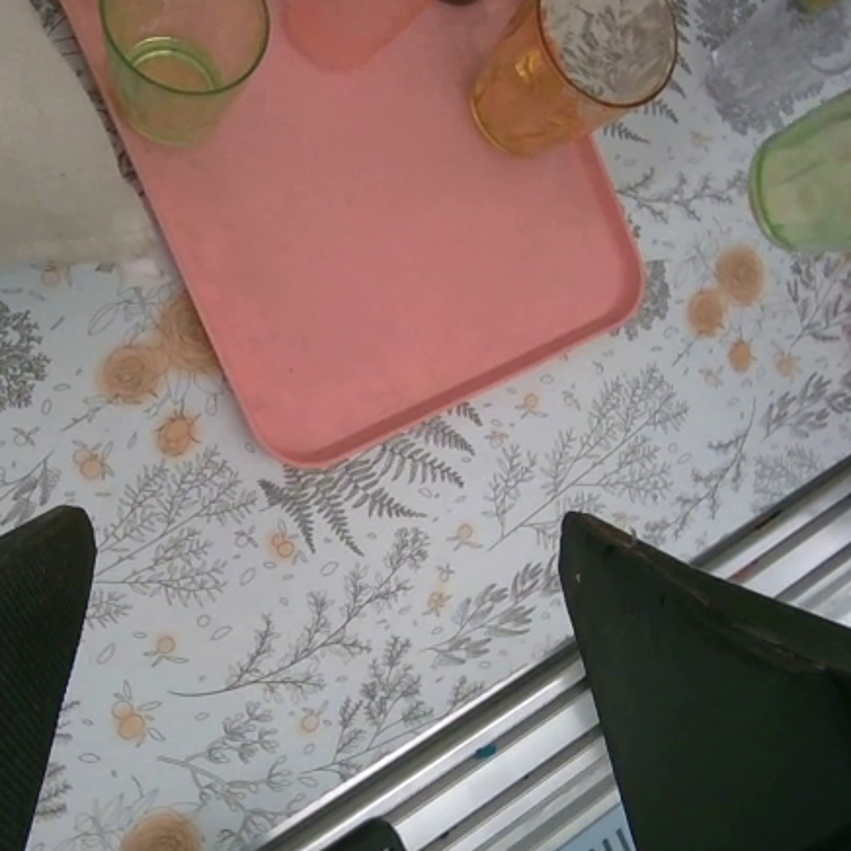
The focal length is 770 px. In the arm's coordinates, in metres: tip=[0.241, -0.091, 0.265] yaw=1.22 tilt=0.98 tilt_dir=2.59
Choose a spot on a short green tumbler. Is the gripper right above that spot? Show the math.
Short green tumbler: pixel (182, 36)
Going straight down, the gripper lands at: (189, 506)
Gap right in the picture ~ -0.009 m
Gap up in the picture ~ 0.244 m
Picture right, in the arm's axes = (cos(yaw), sin(yaw)) = (cos(1.22), sin(1.22)) = (0.344, 0.939)
Picture up, in the arm's axes = (-sin(yaw), cos(yaw)) = (-0.939, 0.344)
Move = gap right * picture right + gap up * picture up = -0.009 * (0.344, 0.939) + 0.244 * (-0.939, 0.344) = (-0.232, 0.075) m
Target = tip + move = (0.241, -0.091) + (-0.232, 0.075) = (0.009, -0.016) m
Length of the move = sqrt((-0.232)**2 + 0.075**2) = 0.244 m
Lined up (within 0.02 m)? 0.244 >= 0.02, so no
